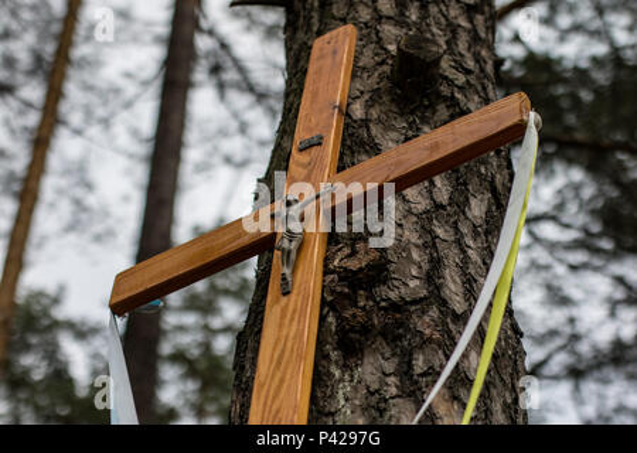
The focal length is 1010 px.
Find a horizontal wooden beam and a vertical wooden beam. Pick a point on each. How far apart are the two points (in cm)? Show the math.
Horizontal wooden beam: at (372, 169), depth ≈ 155.1 cm
Vertical wooden beam: at (306, 292), depth ≈ 149.1 cm
Offset across the image ≈ 21.2 cm
Depth offset = 155.1 - 149.1 = 6.0 cm
Total distance = sqrt(offset across the image^2 + depth offset^2) = sqrt(21.2^2 + 6.0^2) = 22.0 cm
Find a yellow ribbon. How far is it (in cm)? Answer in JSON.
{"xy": [500, 305], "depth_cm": 139.8}
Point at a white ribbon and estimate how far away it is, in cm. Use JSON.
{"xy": [500, 251], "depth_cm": 141.7}
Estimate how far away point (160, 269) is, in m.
1.660
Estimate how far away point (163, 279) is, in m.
1.642
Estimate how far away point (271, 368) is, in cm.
142.8
